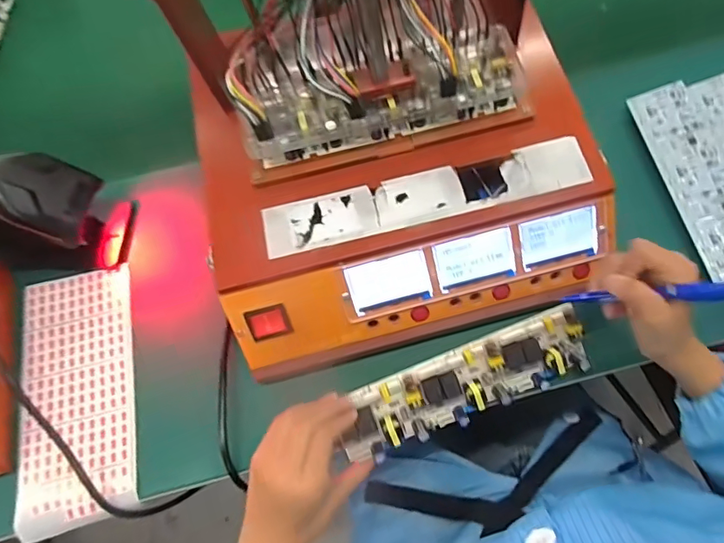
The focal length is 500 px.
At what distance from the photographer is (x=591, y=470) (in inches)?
21.02

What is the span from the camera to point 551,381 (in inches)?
17.23

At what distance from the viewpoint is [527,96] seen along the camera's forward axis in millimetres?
451

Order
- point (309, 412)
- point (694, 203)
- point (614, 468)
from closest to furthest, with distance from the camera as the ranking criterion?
point (309, 412), point (694, 203), point (614, 468)

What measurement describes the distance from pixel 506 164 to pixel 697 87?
0.261 m

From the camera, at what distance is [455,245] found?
43.7 centimetres

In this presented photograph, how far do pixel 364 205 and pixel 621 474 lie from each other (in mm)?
409

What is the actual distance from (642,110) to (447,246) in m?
0.290

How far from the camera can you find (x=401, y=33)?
43.5cm

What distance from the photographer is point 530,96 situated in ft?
1.478

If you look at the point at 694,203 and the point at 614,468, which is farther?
the point at 614,468

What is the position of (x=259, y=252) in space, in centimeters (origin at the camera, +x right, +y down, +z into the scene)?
(-8.6, -1.6, 44.9)

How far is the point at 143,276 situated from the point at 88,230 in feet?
0.287

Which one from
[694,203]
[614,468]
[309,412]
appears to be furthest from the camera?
[614,468]

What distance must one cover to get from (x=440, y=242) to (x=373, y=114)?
0.405ft

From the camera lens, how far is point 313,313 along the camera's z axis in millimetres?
458

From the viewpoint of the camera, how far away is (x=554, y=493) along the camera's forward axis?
496 mm

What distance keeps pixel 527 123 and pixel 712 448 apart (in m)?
0.324

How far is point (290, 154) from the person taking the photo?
18.18 inches

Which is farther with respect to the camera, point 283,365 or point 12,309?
point 12,309

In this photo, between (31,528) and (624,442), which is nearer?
(31,528)

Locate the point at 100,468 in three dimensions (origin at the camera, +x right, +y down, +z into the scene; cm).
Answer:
(-23.4, 18.0, 48.9)

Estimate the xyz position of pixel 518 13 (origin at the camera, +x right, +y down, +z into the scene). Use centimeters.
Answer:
(14.9, -24.3, 45.6)
